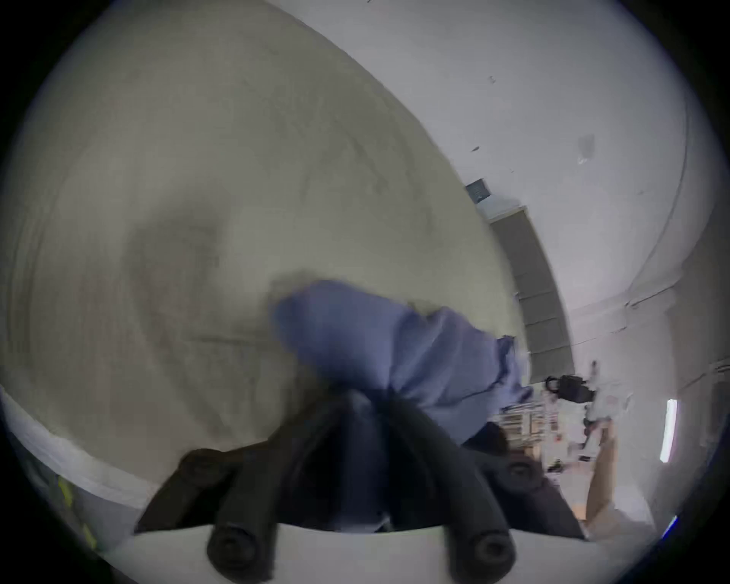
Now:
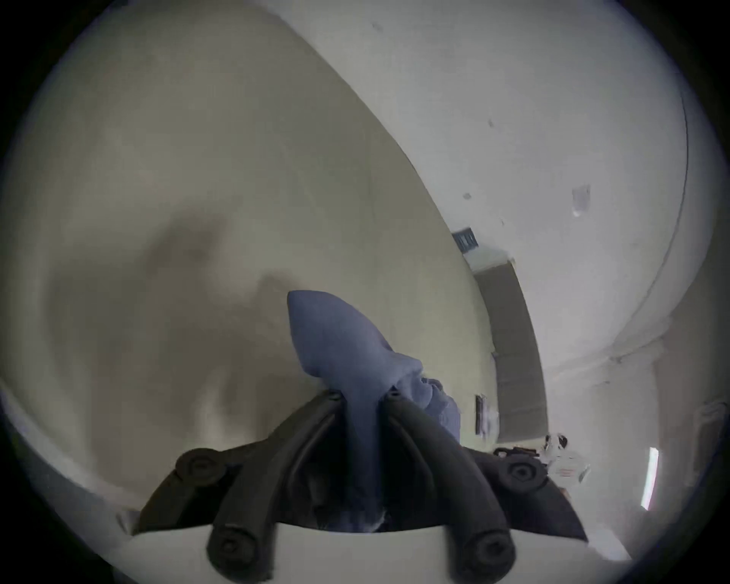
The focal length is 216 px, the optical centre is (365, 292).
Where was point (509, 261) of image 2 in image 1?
[522, 209]
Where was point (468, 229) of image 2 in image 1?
[480, 181]
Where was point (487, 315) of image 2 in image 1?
[507, 262]
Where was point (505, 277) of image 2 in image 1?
[520, 224]
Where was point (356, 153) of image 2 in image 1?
[383, 114]
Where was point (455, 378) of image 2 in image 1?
[494, 318]
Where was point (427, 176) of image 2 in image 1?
[435, 131]
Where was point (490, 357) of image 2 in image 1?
[515, 302]
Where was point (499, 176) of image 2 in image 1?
[505, 126]
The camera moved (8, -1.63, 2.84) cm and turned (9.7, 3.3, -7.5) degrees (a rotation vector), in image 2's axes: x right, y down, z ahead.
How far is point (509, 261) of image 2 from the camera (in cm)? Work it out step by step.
In image 1: (522, 209)
Lens distortion: too large to triangulate
Estimated depth ≈ 131.2 cm
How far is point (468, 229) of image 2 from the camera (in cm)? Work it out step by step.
In image 1: (480, 181)
Lens distortion: too large to triangulate
Estimated depth ≈ 124.3 cm
